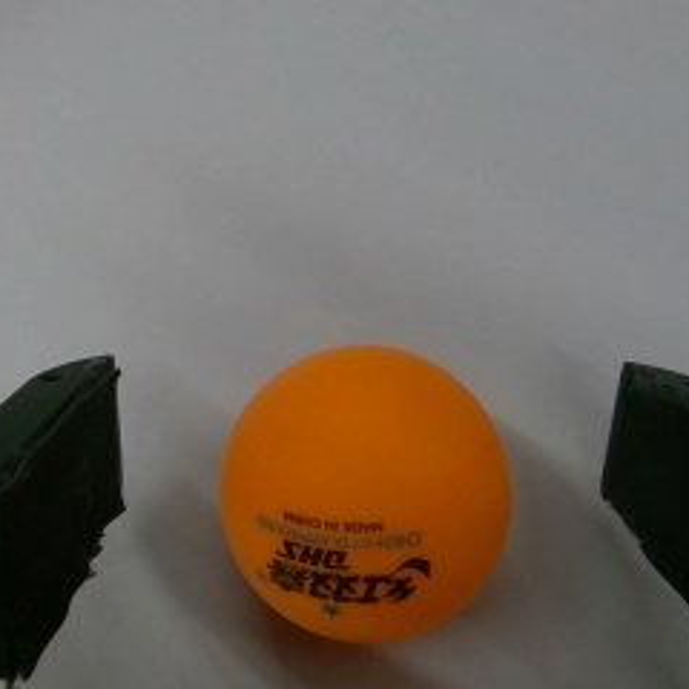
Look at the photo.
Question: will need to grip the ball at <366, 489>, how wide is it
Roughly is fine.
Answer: Probably around 37 mm.

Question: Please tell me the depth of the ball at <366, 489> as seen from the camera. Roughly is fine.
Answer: The ball at <366, 489> sits about 72 mm away.

